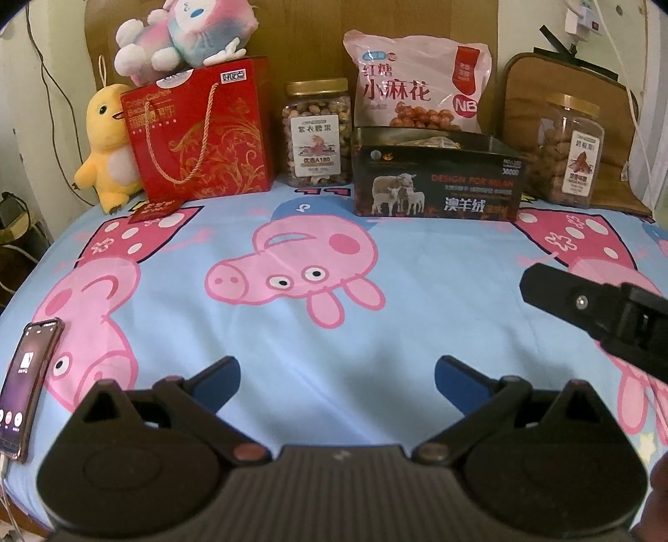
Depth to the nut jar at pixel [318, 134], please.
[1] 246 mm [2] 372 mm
[2] 372 mm
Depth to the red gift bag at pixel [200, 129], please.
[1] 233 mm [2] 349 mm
[2] 349 mm
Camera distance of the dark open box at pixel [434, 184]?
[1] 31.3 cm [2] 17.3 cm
[1] 31.3 cm
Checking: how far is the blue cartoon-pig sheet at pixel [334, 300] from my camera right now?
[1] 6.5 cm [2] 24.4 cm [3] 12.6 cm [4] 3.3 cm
[2] 24.4 cm
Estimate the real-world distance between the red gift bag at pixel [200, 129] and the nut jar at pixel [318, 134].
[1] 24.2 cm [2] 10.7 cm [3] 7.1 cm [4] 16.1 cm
[4] 16.1 cm
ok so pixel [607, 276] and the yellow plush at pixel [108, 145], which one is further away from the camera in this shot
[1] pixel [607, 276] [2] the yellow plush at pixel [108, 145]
[2] the yellow plush at pixel [108, 145]
